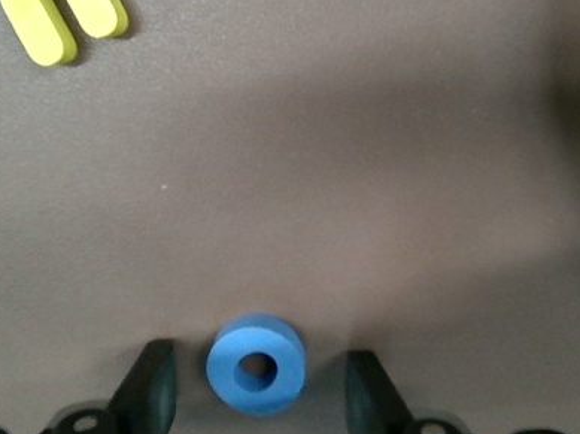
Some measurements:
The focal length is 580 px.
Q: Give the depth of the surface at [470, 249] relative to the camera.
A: 14.3 cm.
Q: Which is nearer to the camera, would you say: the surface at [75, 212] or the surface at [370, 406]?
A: The surface at [370, 406].
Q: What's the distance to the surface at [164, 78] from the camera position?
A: 13.8 cm.
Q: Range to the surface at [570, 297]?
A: 14.4 cm.
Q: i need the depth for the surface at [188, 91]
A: 13.8 cm.
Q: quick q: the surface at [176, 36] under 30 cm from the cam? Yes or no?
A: Yes.
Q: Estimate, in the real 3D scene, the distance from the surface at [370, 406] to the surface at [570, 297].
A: 5.9 cm.
